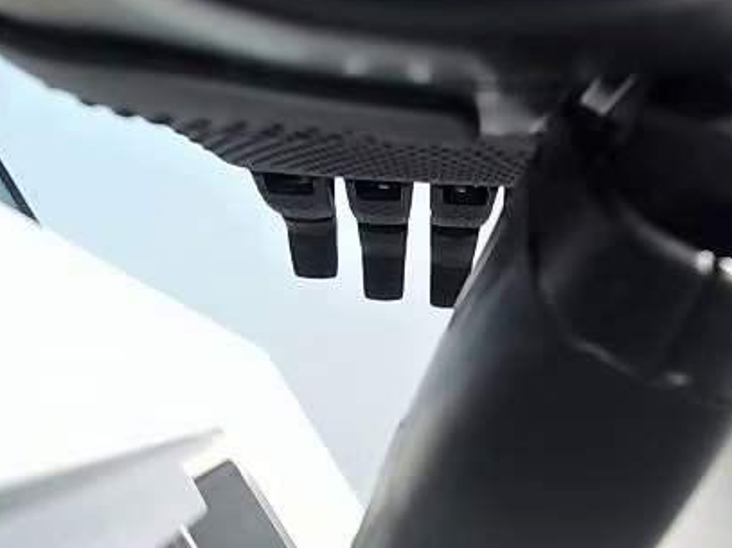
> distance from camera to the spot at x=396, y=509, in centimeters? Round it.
8 cm
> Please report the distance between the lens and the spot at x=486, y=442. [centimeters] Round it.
7 cm
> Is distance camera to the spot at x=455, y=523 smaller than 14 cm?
yes
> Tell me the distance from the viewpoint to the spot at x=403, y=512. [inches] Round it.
3 in
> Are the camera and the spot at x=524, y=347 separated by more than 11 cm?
no
